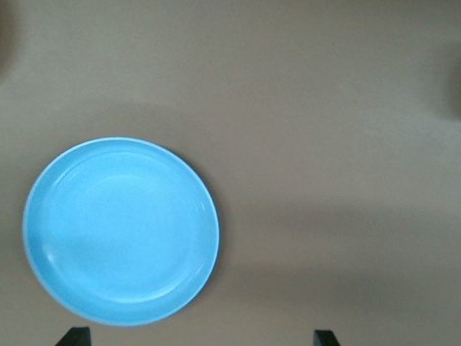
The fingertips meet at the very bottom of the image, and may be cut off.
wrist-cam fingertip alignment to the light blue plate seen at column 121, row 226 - Left 10.3 cm, up 0.5 cm.
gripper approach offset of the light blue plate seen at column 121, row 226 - 24.1 cm.
